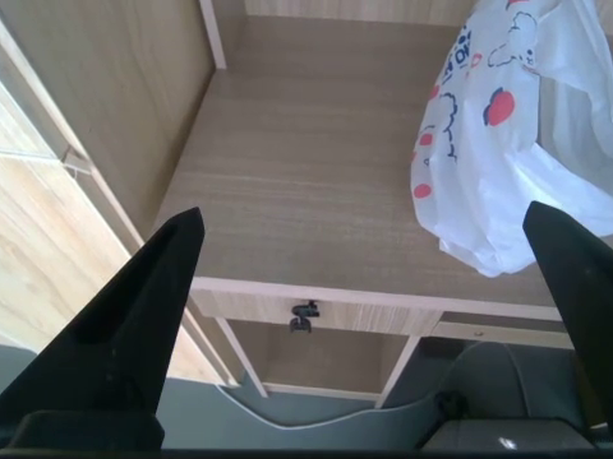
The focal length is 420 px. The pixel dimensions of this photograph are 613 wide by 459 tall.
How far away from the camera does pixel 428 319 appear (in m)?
0.49

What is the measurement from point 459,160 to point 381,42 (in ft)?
1.21

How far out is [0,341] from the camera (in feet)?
3.65

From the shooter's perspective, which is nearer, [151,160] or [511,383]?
[151,160]

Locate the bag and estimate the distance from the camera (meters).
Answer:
(528, 140), 0.282 meters

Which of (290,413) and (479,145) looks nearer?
(479,145)

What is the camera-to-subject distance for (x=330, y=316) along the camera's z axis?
488 mm

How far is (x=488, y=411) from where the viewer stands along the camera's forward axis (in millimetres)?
1000

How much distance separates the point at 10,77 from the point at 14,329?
80.5 centimetres

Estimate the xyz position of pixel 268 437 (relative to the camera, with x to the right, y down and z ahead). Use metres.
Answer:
(-0.089, 0.495, 0.990)

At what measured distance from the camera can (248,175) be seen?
0.50 m

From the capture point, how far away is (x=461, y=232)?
348mm

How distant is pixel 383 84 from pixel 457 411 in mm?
801

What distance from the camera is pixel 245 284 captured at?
0.42 m

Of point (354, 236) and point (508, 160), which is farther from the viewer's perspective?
point (354, 236)

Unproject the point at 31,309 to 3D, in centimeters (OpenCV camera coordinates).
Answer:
(-48.3, 14.1, 75.1)

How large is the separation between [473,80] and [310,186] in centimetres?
20.7

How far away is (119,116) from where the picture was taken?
421 mm
